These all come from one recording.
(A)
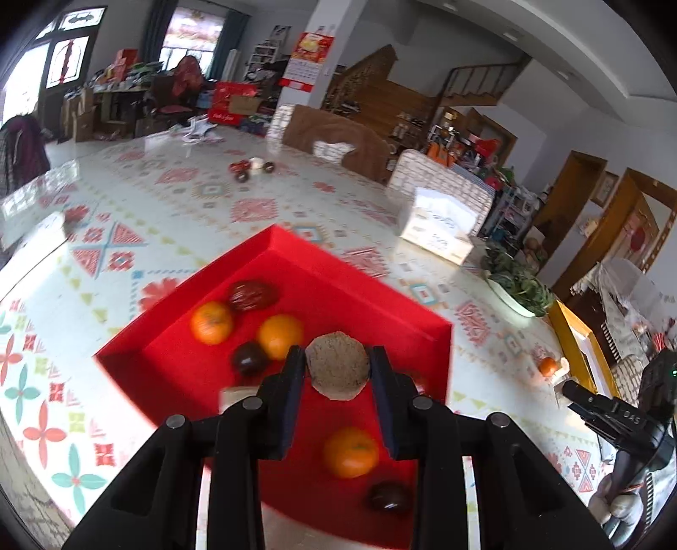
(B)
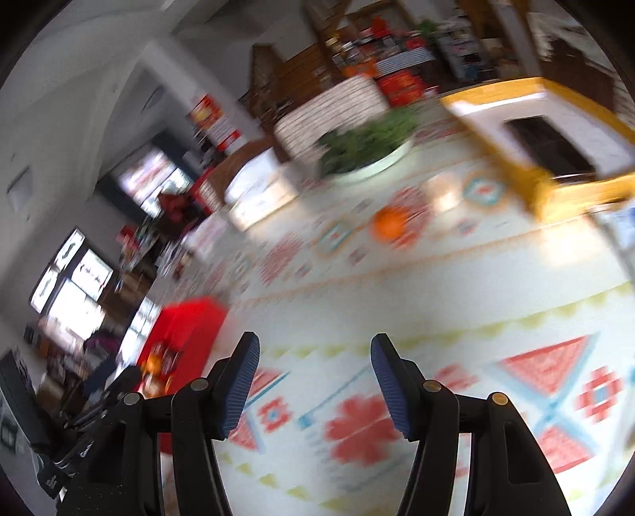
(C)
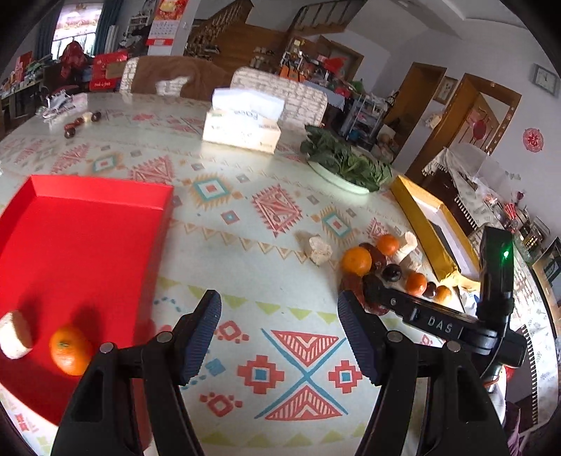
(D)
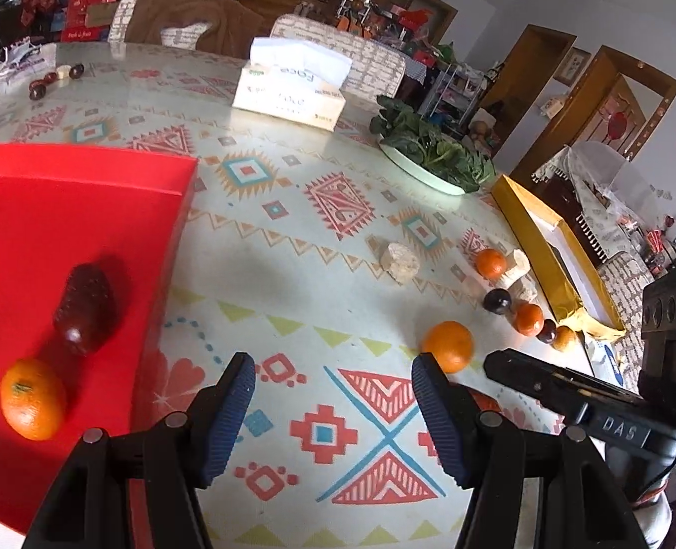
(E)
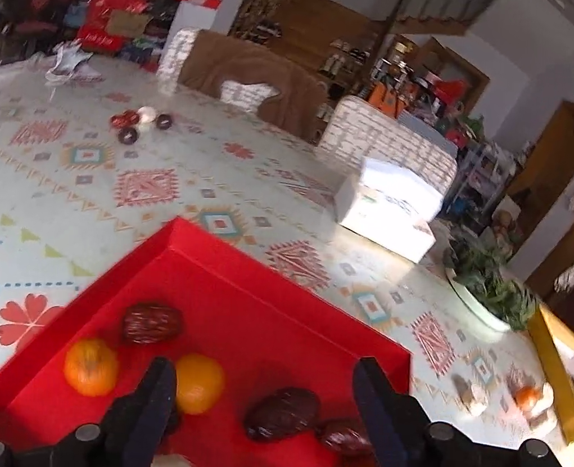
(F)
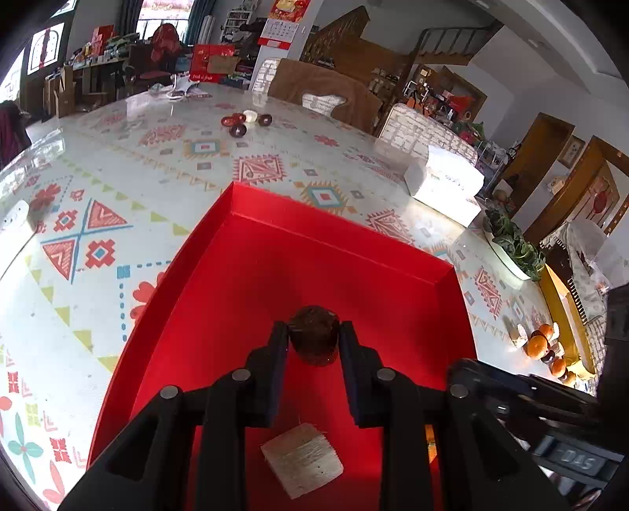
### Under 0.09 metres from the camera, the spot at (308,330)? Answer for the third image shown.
no

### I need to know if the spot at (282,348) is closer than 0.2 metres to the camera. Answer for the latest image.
yes

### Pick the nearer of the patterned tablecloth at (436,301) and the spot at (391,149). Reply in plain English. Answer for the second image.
Of the spot at (391,149) and the patterned tablecloth at (436,301), the one nearer the lens is the patterned tablecloth at (436,301).

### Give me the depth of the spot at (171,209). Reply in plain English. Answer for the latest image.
The distance from the camera to the spot at (171,209) is 0.195 metres.

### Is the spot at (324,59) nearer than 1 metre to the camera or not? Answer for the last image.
no

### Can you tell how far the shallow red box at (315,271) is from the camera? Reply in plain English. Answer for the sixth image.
In camera coordinates, the shallow red box at (315,271) has a depth of 0.200 metres.

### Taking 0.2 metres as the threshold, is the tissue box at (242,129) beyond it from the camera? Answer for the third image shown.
yes

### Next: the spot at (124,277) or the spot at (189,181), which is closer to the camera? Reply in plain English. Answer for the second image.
Depth-wise, of the spot at (124,277) and the spot at (189,181), the nearer is the spot at (124,277).

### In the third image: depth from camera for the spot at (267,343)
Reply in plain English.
The spot at (267,343) has a depth from the camera of 0.163 metres.

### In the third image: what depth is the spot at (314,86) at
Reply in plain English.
The spot at (314,86) is at a depth of 2.225 metres.

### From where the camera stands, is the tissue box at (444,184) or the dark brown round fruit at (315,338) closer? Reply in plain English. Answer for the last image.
Looking at the tissue box at (444,184) and the dark brown round fruit at (315,338), the camera sits closer to the dark brown round fruit.

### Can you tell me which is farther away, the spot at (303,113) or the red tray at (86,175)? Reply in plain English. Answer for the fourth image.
Comparing the red tray at (86,175) and the spot at (303,113), the more distant object is the spot at (303,113).

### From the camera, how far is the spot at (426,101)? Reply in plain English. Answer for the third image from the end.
The estimated depth of the spot at (426,101) from the camera is 3.397 metres.

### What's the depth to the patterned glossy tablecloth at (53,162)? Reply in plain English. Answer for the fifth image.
Measured from the camera, the patterned glossy tablecloth at (53,162) is 0.312 metres away.

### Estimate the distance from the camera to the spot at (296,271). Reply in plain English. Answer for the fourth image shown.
From the look of it, the spot at (296,271) is 0.209 metres from the camera.

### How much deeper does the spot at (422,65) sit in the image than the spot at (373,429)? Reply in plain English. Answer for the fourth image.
Along the optical axis, the spot at (422,65) is offset behind the spot at (373,429) by 2.085 metres.

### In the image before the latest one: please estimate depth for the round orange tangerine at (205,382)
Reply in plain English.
The estimated depth of the round orange tangerine at (205,382) from the camera is 0.173 metres.

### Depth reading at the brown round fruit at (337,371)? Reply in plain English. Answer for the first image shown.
In camera coordinates, the brown round fruit at (337,371) has a depth of 0.108 metres.

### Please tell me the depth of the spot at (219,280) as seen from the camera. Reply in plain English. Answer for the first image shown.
Seen from the camera, the spot at (219,280) lies at a depth of 0.231 metres.

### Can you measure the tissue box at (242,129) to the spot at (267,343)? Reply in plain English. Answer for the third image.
Taking depth into account, the tissue box at (242,129) and the spot at (267,343) are 0.334 metres apart.

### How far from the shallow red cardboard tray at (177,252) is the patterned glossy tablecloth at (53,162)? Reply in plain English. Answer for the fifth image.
The patterned glossy tablecloth at (53,162) and the shallow red cardboard tray at (177,252) sit about 0.190 metres from each other.

